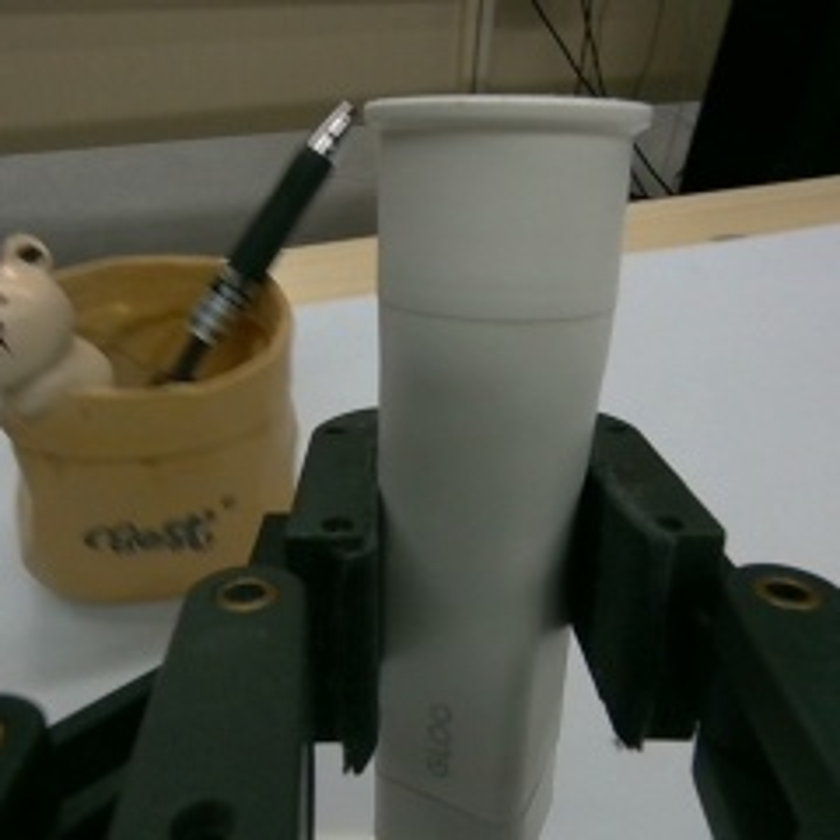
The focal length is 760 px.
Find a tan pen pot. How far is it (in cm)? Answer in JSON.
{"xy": [155, 463], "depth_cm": 18.2}
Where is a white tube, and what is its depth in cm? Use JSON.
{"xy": [463, 505], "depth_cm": 8.1}
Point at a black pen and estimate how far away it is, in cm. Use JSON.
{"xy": [243, 271], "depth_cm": 20.6}
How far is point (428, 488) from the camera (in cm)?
8.1
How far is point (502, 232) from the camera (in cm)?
6.9
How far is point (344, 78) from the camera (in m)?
1.488
